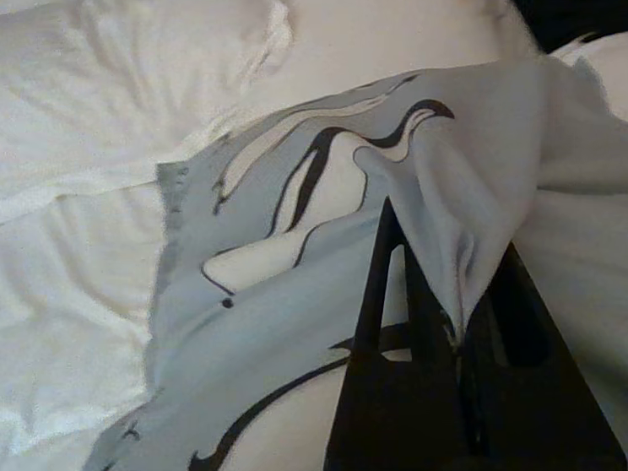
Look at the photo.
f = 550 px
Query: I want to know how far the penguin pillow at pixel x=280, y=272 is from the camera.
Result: about 16.3 centimetres
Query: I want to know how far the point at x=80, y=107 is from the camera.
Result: about 85.9 centimetres
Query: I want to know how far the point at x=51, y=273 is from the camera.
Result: about 86.1 centimetres
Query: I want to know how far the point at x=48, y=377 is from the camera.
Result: about 74.6 centimetres
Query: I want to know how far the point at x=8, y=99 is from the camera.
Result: about 89.1 centimetres
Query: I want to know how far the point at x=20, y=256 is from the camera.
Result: about 90.6 centimetres
